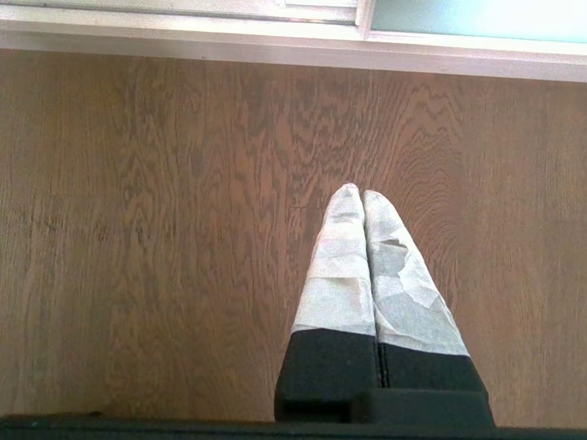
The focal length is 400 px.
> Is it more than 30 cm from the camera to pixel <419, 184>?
Yes
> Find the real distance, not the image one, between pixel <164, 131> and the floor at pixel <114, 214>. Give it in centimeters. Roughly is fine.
About 14 cm, straight-line.
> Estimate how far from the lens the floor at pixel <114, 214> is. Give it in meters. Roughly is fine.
Depth: 0.60 m.
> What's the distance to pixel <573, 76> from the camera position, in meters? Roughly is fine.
Maybe 0.55 m.
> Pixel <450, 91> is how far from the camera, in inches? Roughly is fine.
The camera is 23 in from pixel <450, 91>.
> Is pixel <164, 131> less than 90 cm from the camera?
Yes
